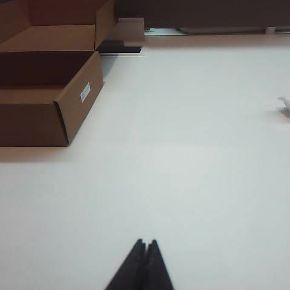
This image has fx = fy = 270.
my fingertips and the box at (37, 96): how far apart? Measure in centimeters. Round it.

43 cm

